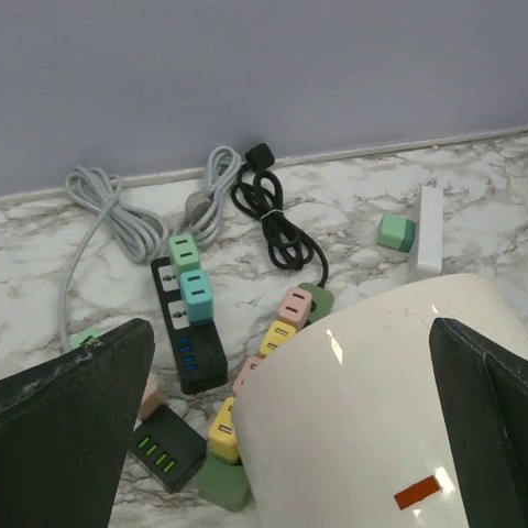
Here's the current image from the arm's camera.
> How far are the fingers' ends from the mint plug at pixel (184, 252), in m? Number only.
0.375
> My fingers vs the cream drum: how far apart, left to right, in m? Number only. Count right as positive.
0.033
> Give me the side offset to the black power strip, measured from the fingertips. Answer in m. Number only. Use signs: + is right.
-0.114
> Which way, and how far, should the hand shift sideways to be centered on the teal plug at pixel (197, 295), in m? Number only. Use signs: + is right.
-0.109
> Would the black power strip remain out ahead of the end effector after it moves 0.08m forward?
Yes
> If the gripper moves 0.09m in the direction it points, is it still short of the cream drum, or not?
No
